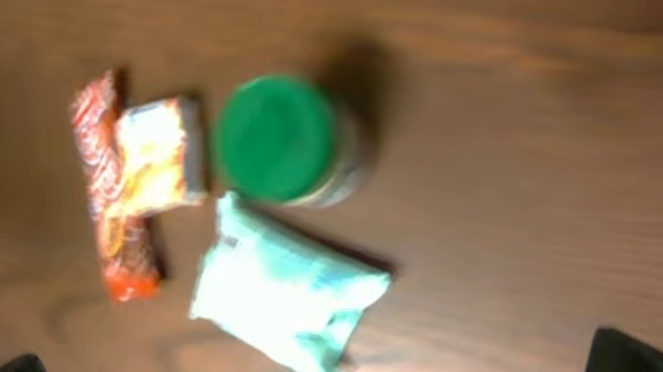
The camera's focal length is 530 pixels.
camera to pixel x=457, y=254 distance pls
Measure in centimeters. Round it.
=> ~32 cm.
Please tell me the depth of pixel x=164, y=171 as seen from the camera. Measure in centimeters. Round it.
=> ~36 cm.
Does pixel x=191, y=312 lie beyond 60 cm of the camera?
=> No.
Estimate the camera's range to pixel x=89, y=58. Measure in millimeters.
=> ~425 mm.
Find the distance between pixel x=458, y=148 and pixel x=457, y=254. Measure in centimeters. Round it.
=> ~6 cm.
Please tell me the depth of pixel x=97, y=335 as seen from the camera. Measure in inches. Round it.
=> ~16 in.
